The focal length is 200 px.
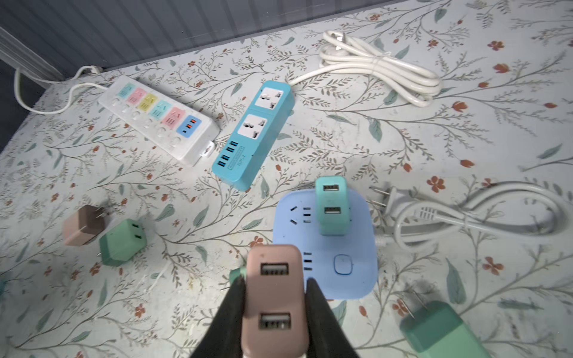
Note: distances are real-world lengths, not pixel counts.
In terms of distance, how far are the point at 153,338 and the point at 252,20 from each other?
54.1 centimetres

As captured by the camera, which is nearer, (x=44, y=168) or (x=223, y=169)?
(x=223, y=169)

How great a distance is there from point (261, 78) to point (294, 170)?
0.621 ft

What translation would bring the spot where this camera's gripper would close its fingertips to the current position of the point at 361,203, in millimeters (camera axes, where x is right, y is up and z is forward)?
(87, 23, 106)

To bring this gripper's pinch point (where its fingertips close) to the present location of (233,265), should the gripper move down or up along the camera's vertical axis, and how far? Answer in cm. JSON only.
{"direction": "down", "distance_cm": 5.1}

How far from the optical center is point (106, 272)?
27.9cm

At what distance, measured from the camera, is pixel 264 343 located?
0.074 m

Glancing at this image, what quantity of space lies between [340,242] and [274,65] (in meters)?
0.311

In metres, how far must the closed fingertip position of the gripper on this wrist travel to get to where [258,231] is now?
0.155

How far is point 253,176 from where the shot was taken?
27.4 cm

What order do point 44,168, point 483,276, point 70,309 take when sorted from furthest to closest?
point 44,168, point 70,309, point 483,276

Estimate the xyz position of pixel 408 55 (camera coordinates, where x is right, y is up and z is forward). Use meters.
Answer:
(0.196, 0.164, 0.297)

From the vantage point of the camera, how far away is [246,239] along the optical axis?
0.247m

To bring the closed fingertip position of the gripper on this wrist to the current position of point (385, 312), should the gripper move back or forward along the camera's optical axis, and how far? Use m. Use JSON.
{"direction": "forward", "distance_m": 0.090}

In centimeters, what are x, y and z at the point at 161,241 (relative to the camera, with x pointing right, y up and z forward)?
(-15.7, -8.7, 27.7)

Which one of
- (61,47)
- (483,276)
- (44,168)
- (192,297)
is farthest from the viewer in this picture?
(61,47)

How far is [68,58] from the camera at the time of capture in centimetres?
56.9

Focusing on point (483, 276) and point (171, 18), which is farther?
point (171, 18)

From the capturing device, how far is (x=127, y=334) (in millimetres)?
236

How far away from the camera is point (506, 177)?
20.3 centimetres

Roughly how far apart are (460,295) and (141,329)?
331 millimetres

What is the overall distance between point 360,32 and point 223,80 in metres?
0.257

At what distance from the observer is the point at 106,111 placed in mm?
450

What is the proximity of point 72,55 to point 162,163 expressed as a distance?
52.6 cm

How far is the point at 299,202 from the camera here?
0.217 metres

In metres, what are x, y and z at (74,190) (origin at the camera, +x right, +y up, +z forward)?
(-0.370, -0.028, 0.369)

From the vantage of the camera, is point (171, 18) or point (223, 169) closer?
point (223, 169)
